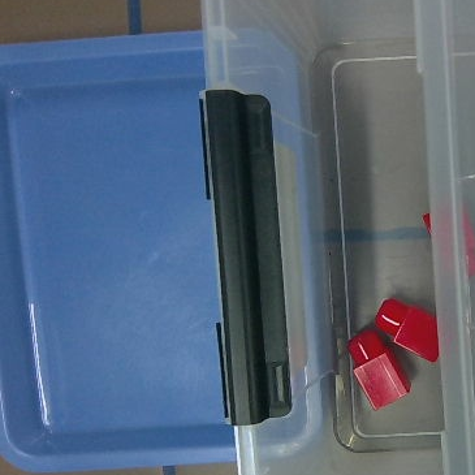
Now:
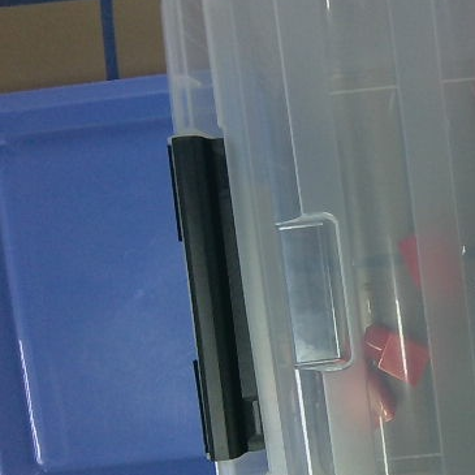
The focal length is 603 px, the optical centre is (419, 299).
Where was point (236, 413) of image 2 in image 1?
[259, 378]
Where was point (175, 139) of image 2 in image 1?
[208, 93]
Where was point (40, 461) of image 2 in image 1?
[47, 422]
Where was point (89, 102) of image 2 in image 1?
[110, 56]
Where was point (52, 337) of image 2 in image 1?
[63, 297]
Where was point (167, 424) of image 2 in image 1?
[177, 391]
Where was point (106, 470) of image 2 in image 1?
[112, 434]
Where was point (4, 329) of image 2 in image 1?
[14, 286]
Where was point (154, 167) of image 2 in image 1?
[174, 127]
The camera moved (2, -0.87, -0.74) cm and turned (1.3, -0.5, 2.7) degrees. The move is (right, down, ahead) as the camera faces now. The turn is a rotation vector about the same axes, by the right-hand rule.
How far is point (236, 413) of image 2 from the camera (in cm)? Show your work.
In image 1: (259, 378)
Lens distortion: small
Corrected for the turn = (259, 378) rotated by (-1.3, 0.5, -2.7) degrees = (268, 399)
Parallax in x = 268 - 236 = 32 px
Pixels from centre = 268 - 419 = -151 px
Depth = (focal length * move right - pixels from centre * move ahead) / parallax = (603 * 2 - (-151) * (-0.74)) / 32 = (1206 - 111.74) / 32 = 1094.26 / 32 = 34.2 cm
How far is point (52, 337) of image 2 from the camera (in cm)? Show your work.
In image 1: (63, 297)
Lens distortion: small
Corrected for the turn = (63, 297) rotated by (-1.3, 0.5, -2.7) degrees = (71, 327)
Parallax in x = 71 - 52 = 19 px
Pixels from centre = 71 - 419 = -348 px
Depth = (focal length * move right - pixels from centre * move ahead) / parallax = (603 * 2 - (-348) * (-0.74)) / 19 = (1206 - 257.52) / 19 = 948.48 / 19 = 49.9 cm
